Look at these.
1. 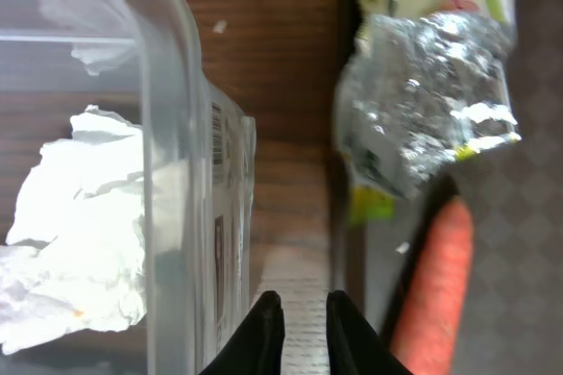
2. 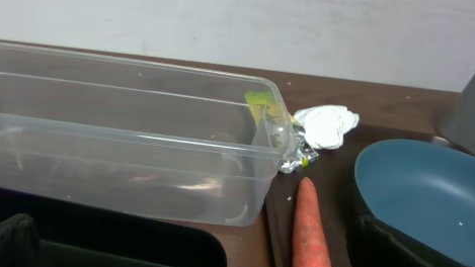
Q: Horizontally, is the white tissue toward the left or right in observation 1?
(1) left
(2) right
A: 1
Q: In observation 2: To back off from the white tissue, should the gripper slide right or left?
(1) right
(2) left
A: 2
